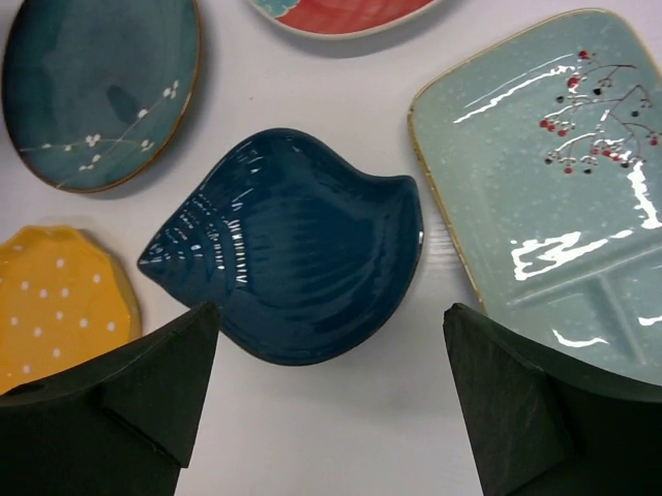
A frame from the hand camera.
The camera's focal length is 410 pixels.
Would the gripper still be short of the teal plate at (536, 134) after advancing 6 cm in the direction it points? Answer yes or no.
Answer: Yes
Relative to where the hand is now, is the blue plate at (302, 243) left or right?
Answer: Left
How far sideways must you move the gripper to be aligned with the teal plate at (536, 134) in centimetres?
Answer: Right by 13 cm
What's the remaining forward stroke to the yellow dotted plate at (67, 300) in centimetres?
Answer: Approximately 13 cm
Please say if the yellow dotted plate at (67, 300) is on the left or right of the tool.
Answer: Left
